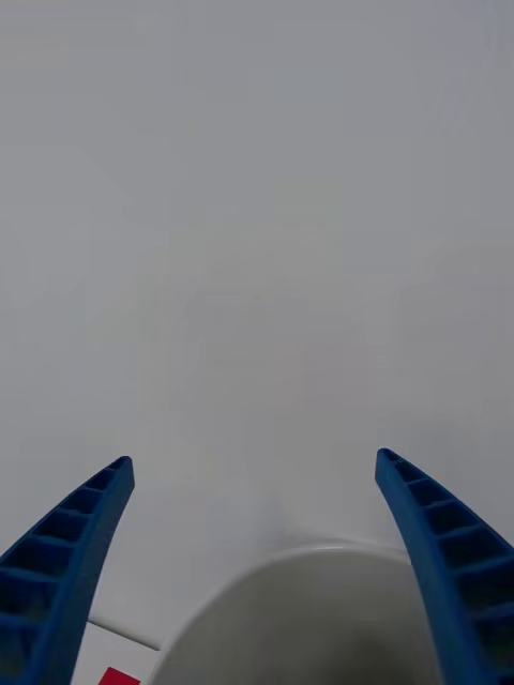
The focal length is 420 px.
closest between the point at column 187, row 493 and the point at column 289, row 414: point at column 289, row 414
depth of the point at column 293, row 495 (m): 0.281
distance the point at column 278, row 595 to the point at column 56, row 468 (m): 0.219
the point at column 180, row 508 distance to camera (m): 0.327
